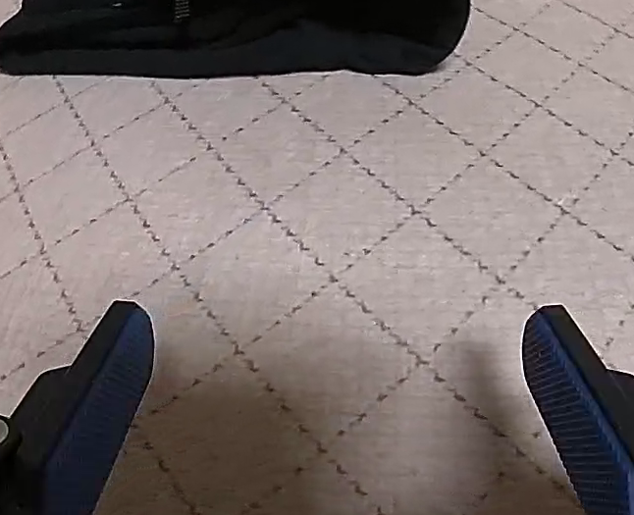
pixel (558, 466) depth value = 12.8 cm
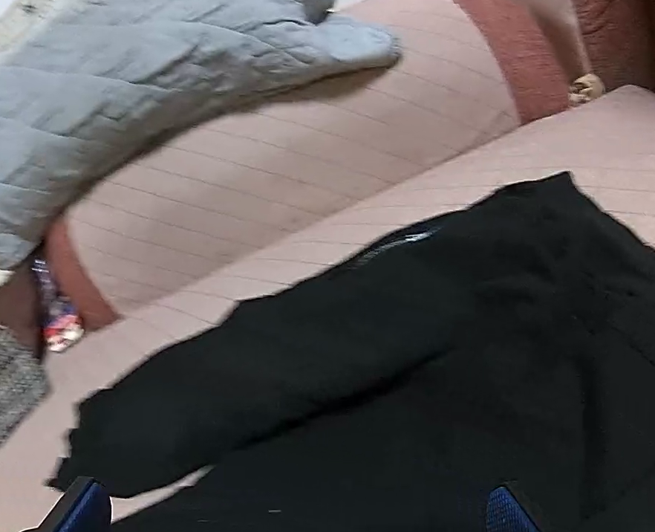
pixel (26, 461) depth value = 41.1 cm
